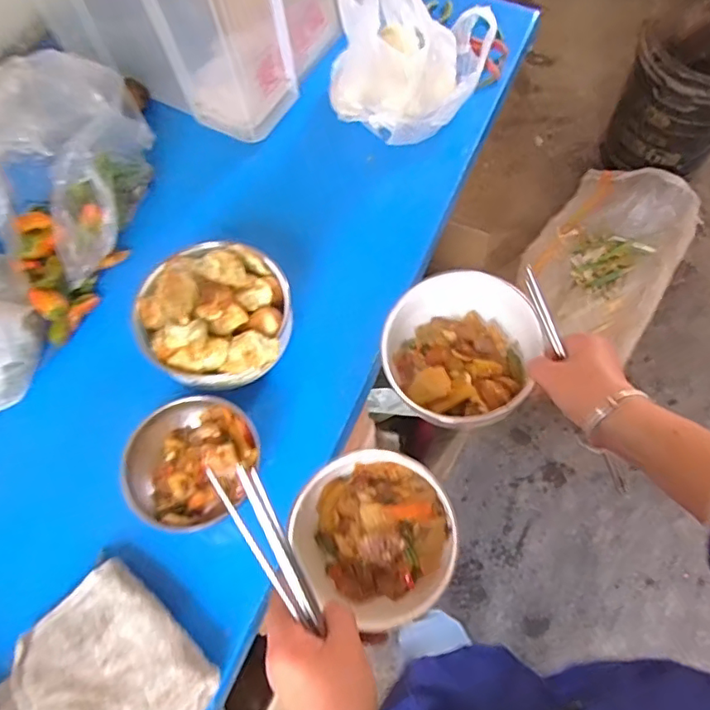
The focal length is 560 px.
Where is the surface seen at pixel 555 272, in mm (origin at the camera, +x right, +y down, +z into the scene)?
(552, -223, 1516)

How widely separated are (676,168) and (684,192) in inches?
2.72

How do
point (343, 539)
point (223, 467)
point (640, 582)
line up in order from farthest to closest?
point (640, 582)
point (223, 467)
point (343, 539)

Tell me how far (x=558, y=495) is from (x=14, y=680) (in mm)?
1111

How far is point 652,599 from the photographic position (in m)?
1.174

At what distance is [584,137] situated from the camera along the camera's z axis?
1700 millimetres

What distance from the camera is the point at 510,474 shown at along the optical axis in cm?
132.9

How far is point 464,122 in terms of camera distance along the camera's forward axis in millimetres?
850

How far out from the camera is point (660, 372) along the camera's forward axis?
158.1 centimetres

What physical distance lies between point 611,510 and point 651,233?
77.4cm

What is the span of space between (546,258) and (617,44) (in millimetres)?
939

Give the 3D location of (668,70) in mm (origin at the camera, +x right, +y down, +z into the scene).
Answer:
(756, -681, 1340)

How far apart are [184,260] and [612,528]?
3.660ft

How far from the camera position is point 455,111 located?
0.832 m

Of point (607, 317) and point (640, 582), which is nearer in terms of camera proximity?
point (640, 582)

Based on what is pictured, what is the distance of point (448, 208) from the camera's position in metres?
0.809

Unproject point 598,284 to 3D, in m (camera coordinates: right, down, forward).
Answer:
(0.675, -0.194, 1.515)

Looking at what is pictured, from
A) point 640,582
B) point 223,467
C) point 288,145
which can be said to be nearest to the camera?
point 223,467

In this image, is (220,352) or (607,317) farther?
(607,317)

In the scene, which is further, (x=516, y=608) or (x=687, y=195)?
(x=687, y=195)

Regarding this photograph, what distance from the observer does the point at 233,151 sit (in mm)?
865

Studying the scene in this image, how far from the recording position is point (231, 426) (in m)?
0.626

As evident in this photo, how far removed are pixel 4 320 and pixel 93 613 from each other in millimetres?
349
